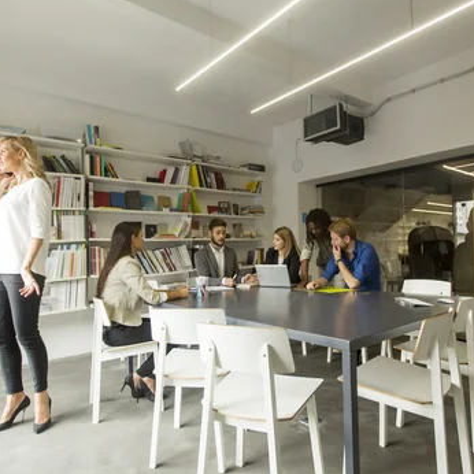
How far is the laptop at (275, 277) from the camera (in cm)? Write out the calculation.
Endpoints: (256, 275), (289, 276)
Real size ≈ 28.2 cm
Size in pixels = √((289 − 256)² + (276 − 275)²) = 33 px
Focal length ≈ 360 px
Depth = focal length × real size / size in pixels = 360 × 28.2 / 33 = 307.6 cm
